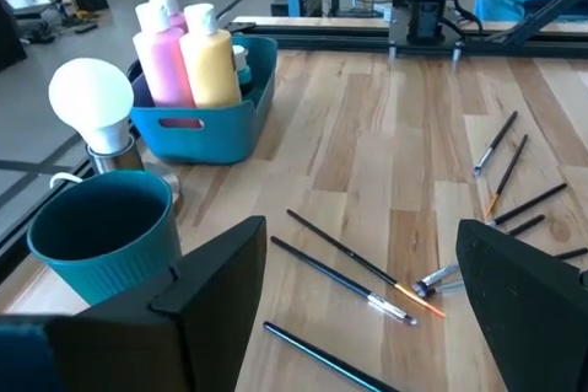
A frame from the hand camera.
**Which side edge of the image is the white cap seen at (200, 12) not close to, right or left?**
right

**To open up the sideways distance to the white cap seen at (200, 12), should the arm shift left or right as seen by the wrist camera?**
right

